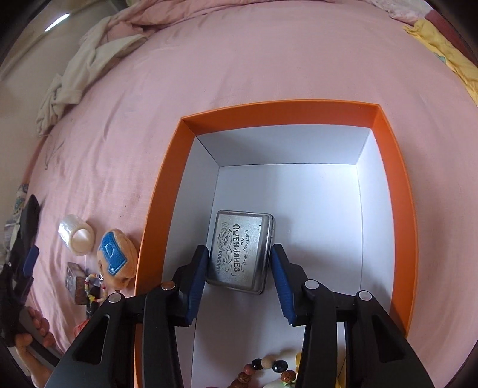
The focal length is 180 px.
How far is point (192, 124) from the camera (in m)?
0.113
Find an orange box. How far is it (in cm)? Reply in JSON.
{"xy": [161, 203], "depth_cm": 10.1}
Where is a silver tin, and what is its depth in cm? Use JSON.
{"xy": [240, 254], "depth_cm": 10.8}
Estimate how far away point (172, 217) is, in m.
0.109
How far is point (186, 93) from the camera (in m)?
0.217
